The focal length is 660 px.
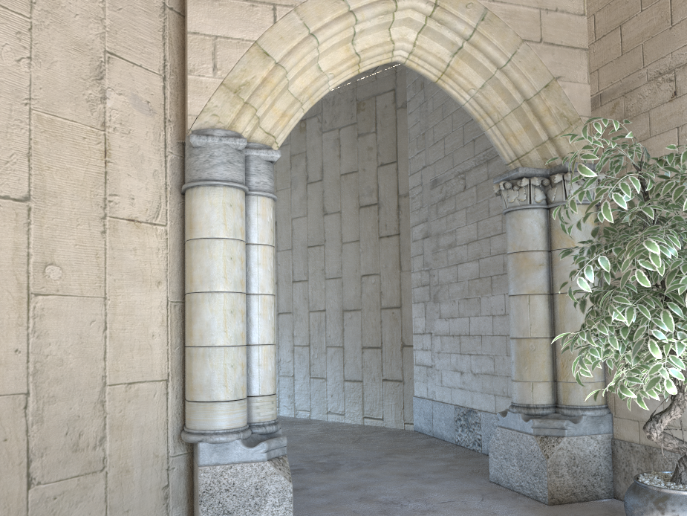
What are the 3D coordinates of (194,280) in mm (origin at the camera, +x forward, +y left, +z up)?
(2842, 638, -98)

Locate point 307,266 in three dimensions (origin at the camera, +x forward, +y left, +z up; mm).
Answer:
(6868, 371, -91)

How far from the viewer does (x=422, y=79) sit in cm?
574

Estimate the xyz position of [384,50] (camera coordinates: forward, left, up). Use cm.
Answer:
(343, -21, 106)

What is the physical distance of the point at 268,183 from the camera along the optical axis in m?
3.13

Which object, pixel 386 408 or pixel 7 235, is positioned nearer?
pixel 7 235

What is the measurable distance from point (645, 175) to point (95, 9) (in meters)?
2.22

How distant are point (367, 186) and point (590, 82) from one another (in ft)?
9.80

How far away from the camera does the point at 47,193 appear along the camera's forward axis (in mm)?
2458

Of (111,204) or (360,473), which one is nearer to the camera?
(111,204)

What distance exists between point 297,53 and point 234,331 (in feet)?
4.32

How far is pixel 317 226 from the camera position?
6.81 meters

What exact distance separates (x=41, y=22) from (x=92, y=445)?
1599 millimetres

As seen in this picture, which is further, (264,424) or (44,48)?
(264,424)

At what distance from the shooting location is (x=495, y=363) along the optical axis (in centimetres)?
447

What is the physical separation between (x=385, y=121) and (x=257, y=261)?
3.55 metres

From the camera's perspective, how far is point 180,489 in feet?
9.47

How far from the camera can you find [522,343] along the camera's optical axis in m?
3.48

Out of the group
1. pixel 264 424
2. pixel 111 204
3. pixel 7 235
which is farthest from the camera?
pixel 264 424

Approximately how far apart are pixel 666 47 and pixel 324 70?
63.5 inches

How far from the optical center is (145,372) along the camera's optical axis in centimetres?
278

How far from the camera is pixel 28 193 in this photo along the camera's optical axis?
94.2 inches

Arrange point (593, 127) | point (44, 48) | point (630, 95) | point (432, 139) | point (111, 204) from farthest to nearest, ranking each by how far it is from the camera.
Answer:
1. point (432, 139)
2. point (593, 127)
3. point (630, 95)
4. point (111, 204)
5. point (44, 48)
